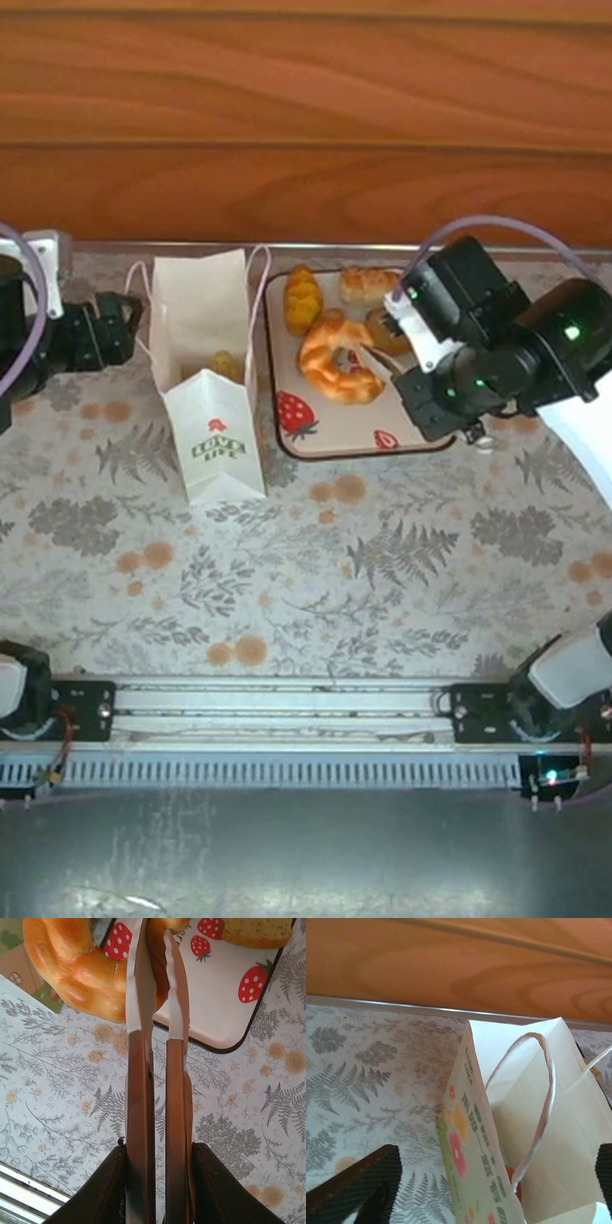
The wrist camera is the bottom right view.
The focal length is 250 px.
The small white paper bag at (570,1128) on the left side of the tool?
no
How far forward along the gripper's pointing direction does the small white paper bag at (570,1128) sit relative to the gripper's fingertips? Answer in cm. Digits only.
14.7
